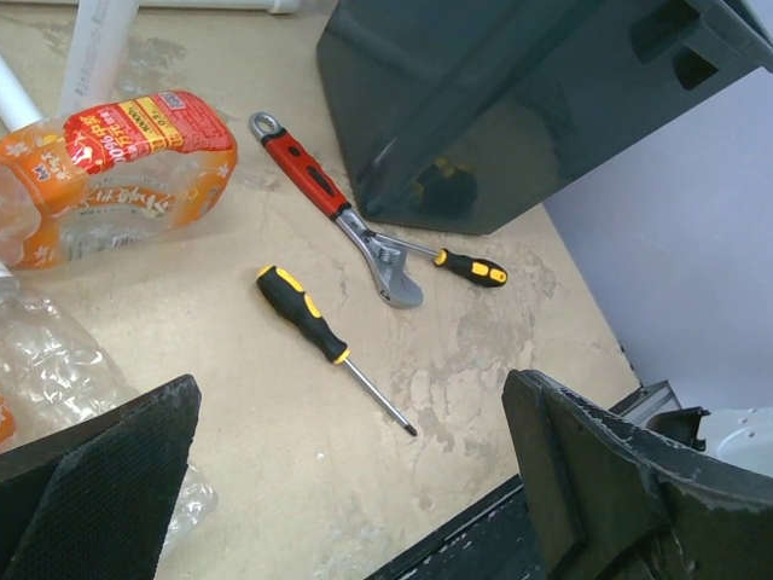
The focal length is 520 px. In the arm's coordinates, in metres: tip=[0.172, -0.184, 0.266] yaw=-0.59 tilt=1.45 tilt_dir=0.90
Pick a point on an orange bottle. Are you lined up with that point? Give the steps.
Orange bottle: pixel (98, 181)
Where the gripper would land if it went straight down: (150, 519)
Offset right in the picture ~ -0.091 m
Offset up in the picture ~ 0.156 m
Picture right, in the arm's axes = (cos(yaw), sin(yaw)) = (cos(-0.59), sin(-0.59)) = (0.831, -0.556)
Picture up, in the arm's axes = (-sin(yaw), cos(yaw)) = (0.556, 0.831)
Move = offset right * picture right + offset up * picture up = -0.091 * (0.831, -0.556) + 0.156 * (0.556, 0.831) = (0.011, 0.180) m
Goal = tip + move = (0.172, -0.184) + (0.011, 0.180) = (0.183, -0.004) m
Length of the move = sqrt(0.011**2 + 0.180**2) = 0.180 m
Lined up (within 0.02 m)? 0.180 >= 0.02, so no
